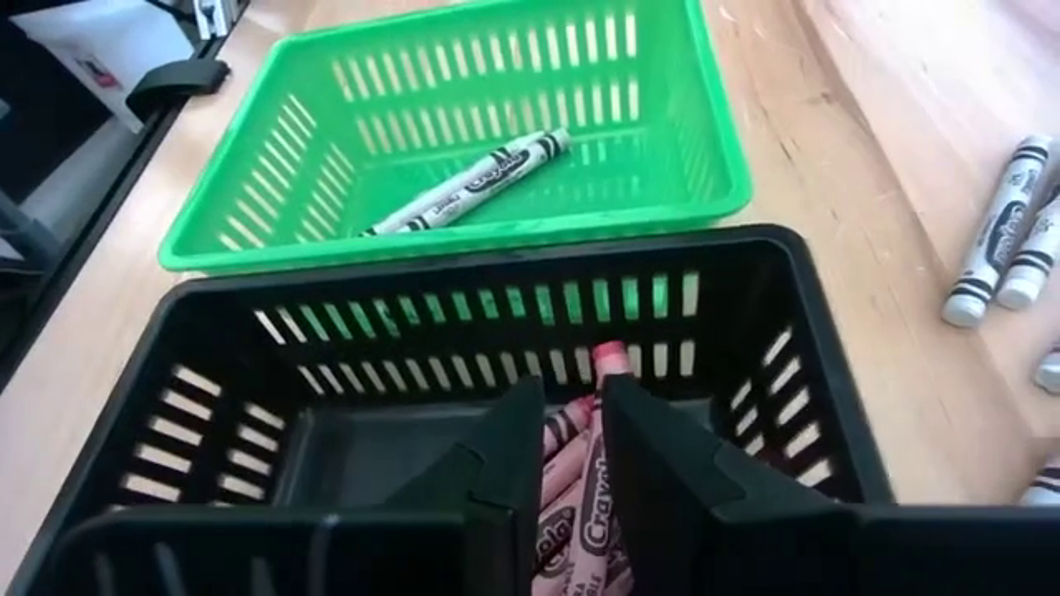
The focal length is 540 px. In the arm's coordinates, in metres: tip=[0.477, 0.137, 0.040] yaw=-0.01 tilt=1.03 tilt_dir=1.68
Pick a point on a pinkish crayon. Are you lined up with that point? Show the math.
Pinkish crayon: at (578, 452)
Where the gripper would land if lowered straight down: (594, 451)
Offset right in the image ≈ -0.004 m
Offset up in the image ≈ 0.000 m
Image right, in the arm's axes = (cos(yaw), sin(yaw)) = (cos(-0.01), sin(-0.01)) = (1.000, -0.010)
Image up, in the arm's axes = (-sin(yaw), cos(yaw)) = (0.010, 1.000)
Move = offset right · image right + offset up · image up = -0.004 · (1.000, -0.010) + 0.000 · (0.010, 1.000) = (-0.004, 0.000) m
Goal = tip + move = (0.477, 0.137) + (-0.004, 0.000) = (0.473, 0.137) m
Length of the move = √((-0.004)² + 0.000²) = 0.004 m
Lined up (within 0.02 m)? 0.004 < 0.02, so yes
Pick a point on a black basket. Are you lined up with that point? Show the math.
Black basket: at (217, 358)
Where the gripper would land if lowered straight down: (594, 451)
Offset right in the image ≈ -0.097 m
Offset up in the image ≈ 0.023 m
Image right, in the arm's axes = (cos(yaw), sin(yaw)) = (cos(-0.01), sin(-0.01)) = (1.000, -0.010)
Image up, in the arm's axes = (-sin(yaw), cos(yaw)) = (0.010, 1.000)
Move = offset right · image right + offset up · image up = -0.097 · (1.000, -0.010) + 0.023 · (0.010, 1.000) = (-0.097, 0.024) m
Goal = tip + move = (0.477, 0.137) + (-0.097, 0.024) = (0.380, 0.161) m
Length of the move = √((-0.097)² + 0.024²) = 0.100 m
Lined up (within 0.02 m)? 0.100 ≥ 0.02, so no
